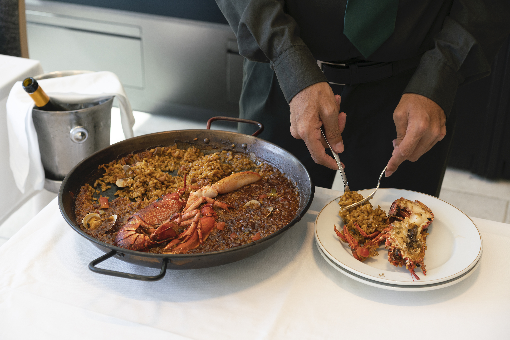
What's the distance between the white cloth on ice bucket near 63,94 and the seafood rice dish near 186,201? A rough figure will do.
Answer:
0.48 m
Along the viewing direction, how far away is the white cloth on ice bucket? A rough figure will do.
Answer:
1.24 m
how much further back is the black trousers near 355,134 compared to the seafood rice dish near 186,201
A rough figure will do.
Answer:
0.24 m
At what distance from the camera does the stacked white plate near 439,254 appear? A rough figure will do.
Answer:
0.83 m
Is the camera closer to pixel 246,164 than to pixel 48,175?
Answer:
yes
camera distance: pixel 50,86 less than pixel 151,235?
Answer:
no
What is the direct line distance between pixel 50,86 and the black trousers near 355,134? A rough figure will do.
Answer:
0.69 m
